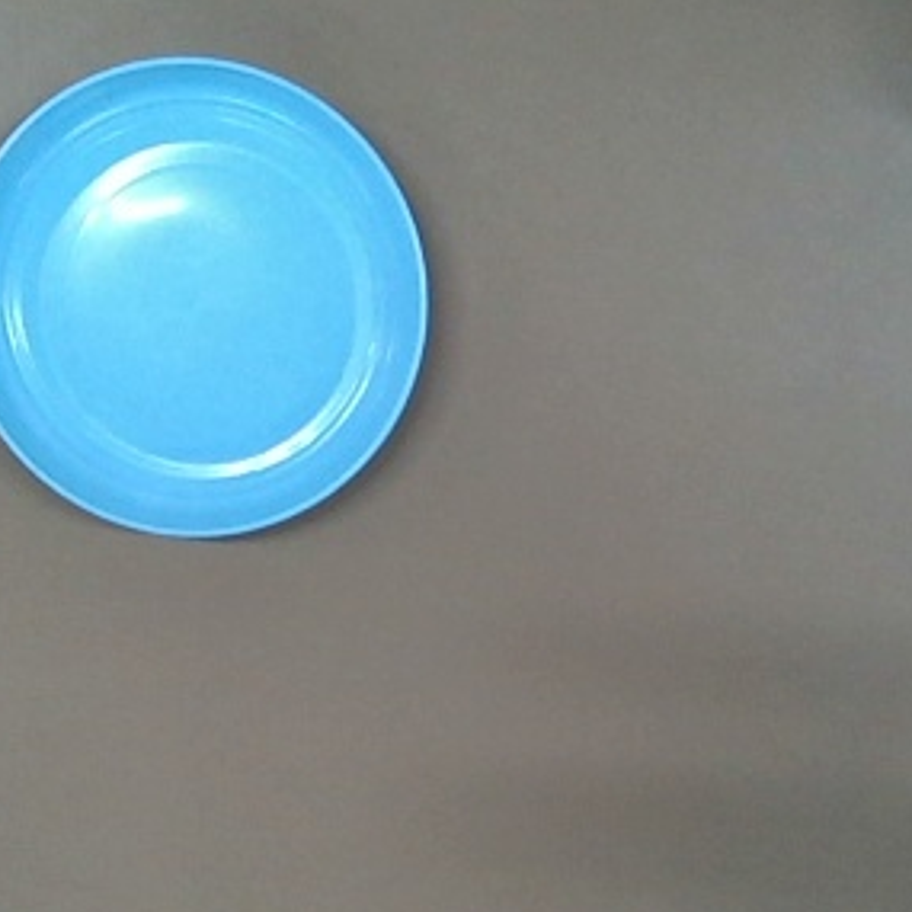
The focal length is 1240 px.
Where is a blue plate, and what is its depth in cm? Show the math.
Position in the image: (187, 257)
Opposite edges: (192, 59), (192, 536)
Size in the image = 536 − 59 = 477 px
Actual size ≈ 20.0 cm
Distance from the camera = focal length × actual size / size in the image = 1240 × 20.0 / 477 = 52.0 cm
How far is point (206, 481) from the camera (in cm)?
54.8
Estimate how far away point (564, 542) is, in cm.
56.7
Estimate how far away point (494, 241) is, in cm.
54.1
